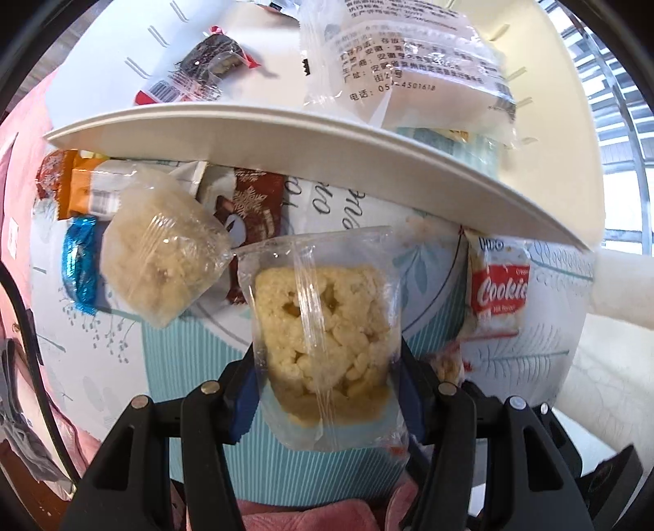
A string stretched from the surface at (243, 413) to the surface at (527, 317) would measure 19.3 centimeters.
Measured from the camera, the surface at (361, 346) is 9.2 centimeters away.
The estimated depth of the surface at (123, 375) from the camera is 13.3 centimeters.
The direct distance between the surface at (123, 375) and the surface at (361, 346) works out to 17.6 centimeters.
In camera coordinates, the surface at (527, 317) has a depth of 14.3 centimeters.
